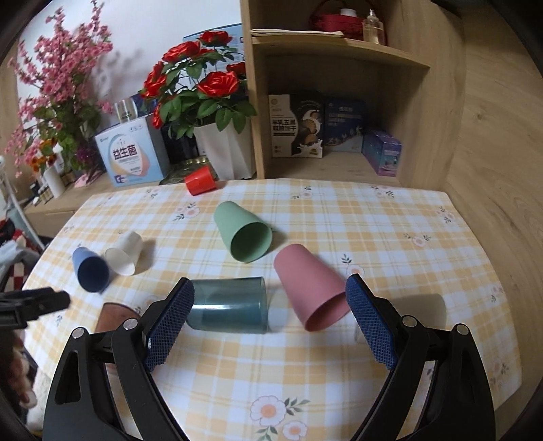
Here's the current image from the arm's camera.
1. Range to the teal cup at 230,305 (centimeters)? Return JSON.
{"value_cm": 20.2}
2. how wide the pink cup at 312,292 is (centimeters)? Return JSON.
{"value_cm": 6.3}
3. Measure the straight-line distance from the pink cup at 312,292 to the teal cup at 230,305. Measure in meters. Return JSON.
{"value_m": 0.084}
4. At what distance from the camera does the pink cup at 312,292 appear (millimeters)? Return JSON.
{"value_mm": 203}
